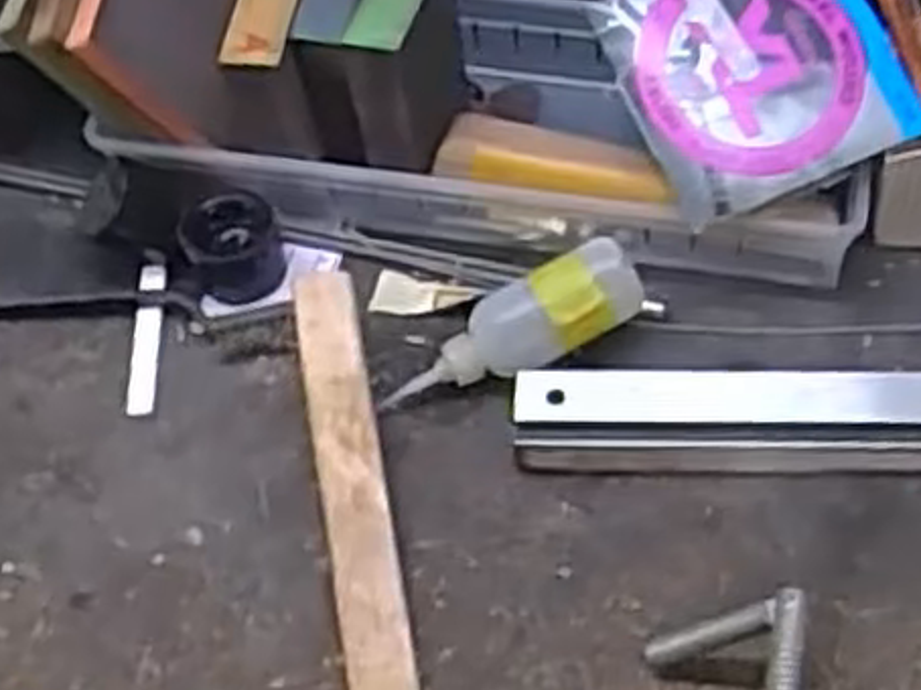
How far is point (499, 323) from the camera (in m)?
0.575
